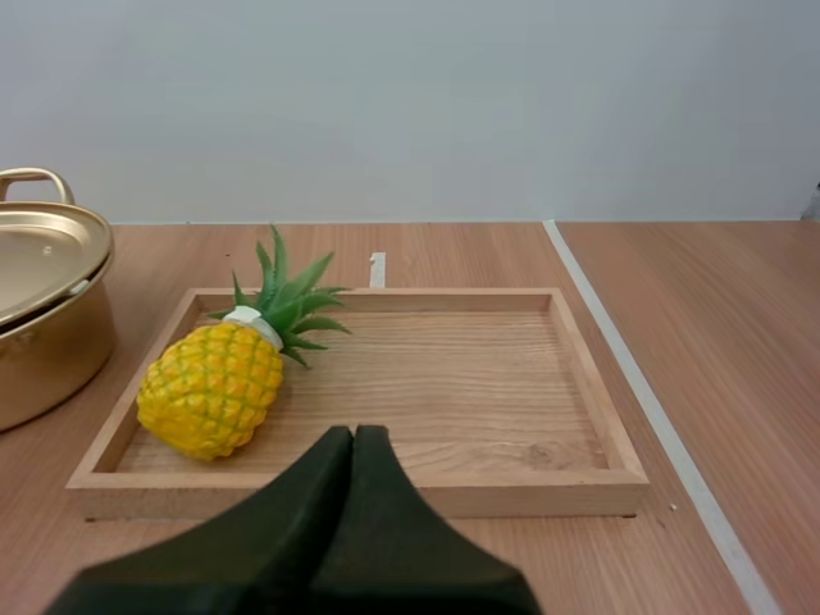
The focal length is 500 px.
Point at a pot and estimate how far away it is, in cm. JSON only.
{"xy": [58, 336], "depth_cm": 26.2}
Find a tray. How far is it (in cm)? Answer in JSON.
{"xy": [482, 381], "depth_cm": 29.8}
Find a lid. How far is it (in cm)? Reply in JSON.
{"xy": [53, 242], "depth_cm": 30.2}
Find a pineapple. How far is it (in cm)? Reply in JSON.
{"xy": [209, 391], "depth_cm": 21.8}
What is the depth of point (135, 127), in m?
0.42
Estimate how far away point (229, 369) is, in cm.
22.7
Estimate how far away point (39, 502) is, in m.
0.24
